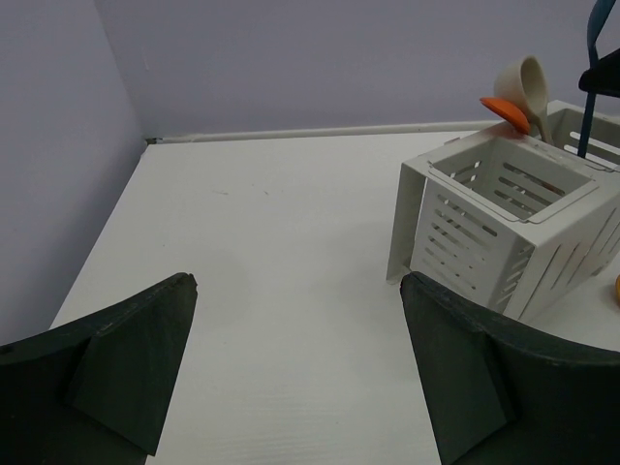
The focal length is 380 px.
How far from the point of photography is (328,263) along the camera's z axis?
377 millimetres

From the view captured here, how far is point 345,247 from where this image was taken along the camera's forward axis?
1.289 feet

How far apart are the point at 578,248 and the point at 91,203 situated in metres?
0.501

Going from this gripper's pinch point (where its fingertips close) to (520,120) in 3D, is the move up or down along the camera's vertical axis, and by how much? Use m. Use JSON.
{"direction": "up", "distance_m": 0.102}

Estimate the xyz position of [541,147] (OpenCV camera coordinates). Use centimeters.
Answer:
(16.5, -6.5, 27.1)

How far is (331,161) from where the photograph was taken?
0.515 metres

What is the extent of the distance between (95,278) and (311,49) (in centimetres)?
40.7

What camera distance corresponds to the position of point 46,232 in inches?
14.99

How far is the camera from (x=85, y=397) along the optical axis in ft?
0.261

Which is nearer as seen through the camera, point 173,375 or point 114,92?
point 173,375

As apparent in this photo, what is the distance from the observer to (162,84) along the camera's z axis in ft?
1.826

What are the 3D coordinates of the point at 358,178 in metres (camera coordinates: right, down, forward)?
(0.059, -0.075, 0.483)

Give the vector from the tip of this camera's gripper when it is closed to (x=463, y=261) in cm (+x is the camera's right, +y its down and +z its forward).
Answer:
(11.4, 0.0, 12.1)

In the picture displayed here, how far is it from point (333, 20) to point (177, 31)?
0.211 meters

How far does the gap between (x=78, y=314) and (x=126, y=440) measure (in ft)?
0.966

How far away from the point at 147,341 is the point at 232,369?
203mm

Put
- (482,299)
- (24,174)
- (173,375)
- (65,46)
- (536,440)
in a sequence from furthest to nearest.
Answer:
(65,46)
(24,174)
(482,299)
(173,375)
(536,440)

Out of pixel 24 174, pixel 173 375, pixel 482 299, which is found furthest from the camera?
pixel 24 174

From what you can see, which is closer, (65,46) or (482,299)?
(482,299)

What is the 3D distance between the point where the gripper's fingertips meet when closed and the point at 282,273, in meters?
0.222

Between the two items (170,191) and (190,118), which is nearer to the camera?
(170,191)

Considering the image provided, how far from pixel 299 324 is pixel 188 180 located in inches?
10.54

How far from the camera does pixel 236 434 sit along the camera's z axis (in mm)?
261

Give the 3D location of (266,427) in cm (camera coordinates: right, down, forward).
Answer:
(-3.2, 13.3, 26.4)

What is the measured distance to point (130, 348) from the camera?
3.88 inches

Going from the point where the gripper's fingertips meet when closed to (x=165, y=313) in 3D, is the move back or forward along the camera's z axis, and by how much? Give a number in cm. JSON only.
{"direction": "back", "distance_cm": 2.8}

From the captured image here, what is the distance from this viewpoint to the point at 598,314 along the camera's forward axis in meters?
0.321
